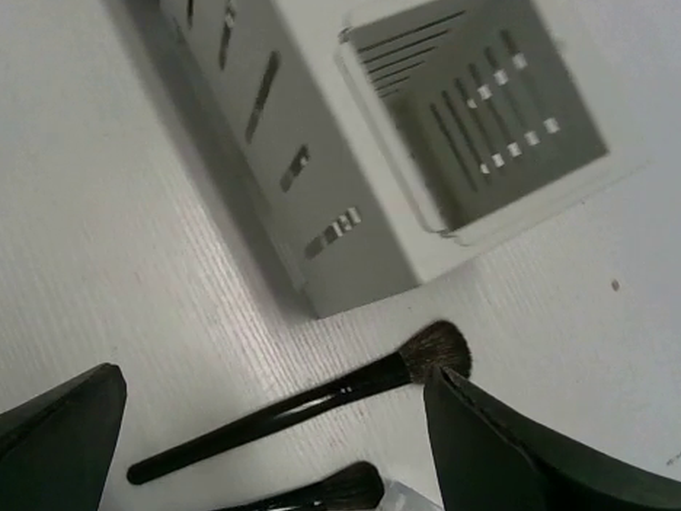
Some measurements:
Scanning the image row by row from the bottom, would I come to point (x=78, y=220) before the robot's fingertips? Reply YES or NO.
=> NO.
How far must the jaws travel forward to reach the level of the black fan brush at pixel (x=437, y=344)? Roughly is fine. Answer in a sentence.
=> The gripper's remaining advance to be level with the black fan brush at pixel (x=437, y=344) is 4 inches.
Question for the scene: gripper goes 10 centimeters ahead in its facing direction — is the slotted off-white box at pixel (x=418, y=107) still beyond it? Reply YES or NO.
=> YES
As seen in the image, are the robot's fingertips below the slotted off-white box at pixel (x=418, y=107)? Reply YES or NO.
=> YES.
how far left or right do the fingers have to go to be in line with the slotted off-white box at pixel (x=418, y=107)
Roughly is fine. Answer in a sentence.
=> The left/right displacement of the slotted off-white box at pixel (x=418, y=107) relative to the tool tip is 3 inches to the right.
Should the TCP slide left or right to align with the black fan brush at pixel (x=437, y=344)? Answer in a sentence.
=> From the hand's current position, the black fan brush at pixel (x=437, y=344) is to the right.
